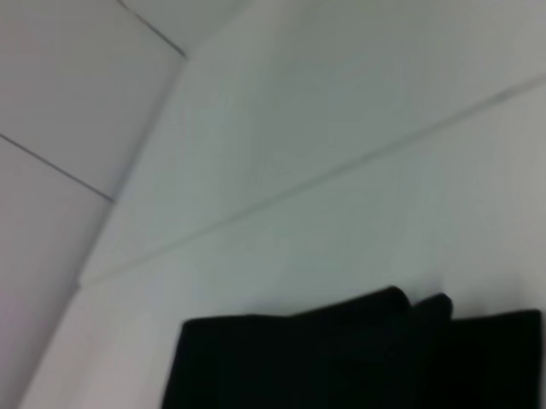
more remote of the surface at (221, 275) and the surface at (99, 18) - the surface at (99, 18)
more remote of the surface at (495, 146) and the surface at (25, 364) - the surface at (25, 364)
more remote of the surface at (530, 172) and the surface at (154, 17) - the surface at (154, 17)
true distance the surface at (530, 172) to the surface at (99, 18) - 966 mm
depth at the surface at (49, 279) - 845 mm
